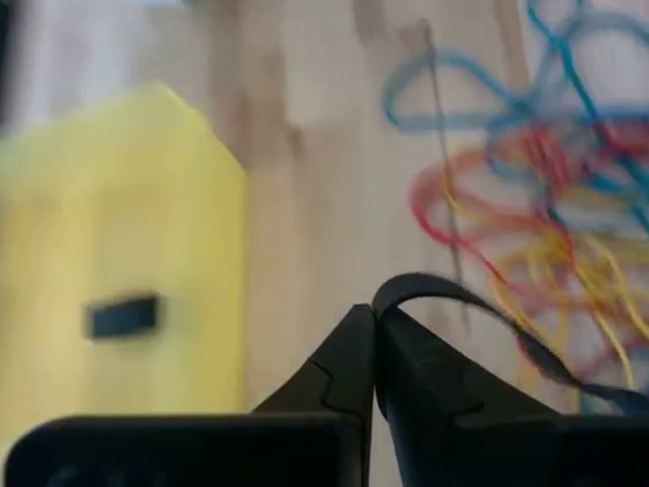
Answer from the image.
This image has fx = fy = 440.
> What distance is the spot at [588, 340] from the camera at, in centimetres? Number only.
17.2
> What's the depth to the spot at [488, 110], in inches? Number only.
8.3
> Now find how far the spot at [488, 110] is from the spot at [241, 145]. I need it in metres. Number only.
0.141
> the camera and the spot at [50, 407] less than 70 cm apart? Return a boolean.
True
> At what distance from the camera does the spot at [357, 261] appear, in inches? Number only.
8.6
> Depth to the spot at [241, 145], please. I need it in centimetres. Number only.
26.6
